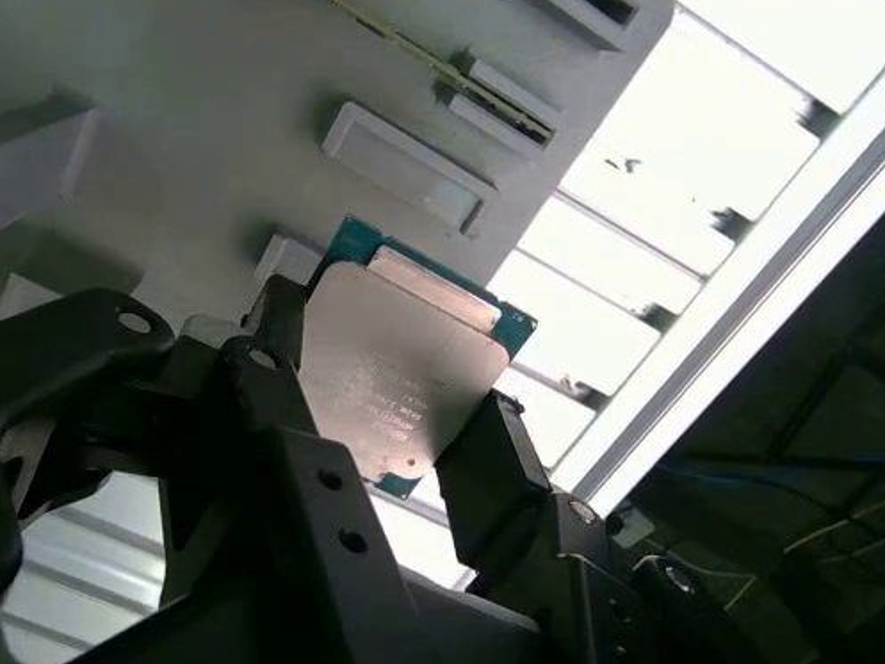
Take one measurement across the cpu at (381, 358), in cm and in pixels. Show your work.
True size ≈ 4.1 cm
Opposite edges: (303, 313), (472, 412)
Apparent size = √((472 − 303)² + (412 − 313)²) = 196 px
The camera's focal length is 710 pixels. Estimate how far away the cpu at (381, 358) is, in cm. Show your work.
Depth = focal length × true size ÷ apparent size = 710 × 4.1 ÷ 196 = 14.9 cm
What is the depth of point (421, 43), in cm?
21.3
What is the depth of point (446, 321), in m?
0.138
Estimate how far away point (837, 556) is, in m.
1.354
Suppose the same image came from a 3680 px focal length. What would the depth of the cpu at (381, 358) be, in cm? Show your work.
Depth = focal length × true size ÷ apparent size = 3680 × 4.1 ÷ 196 = 77.0 cm
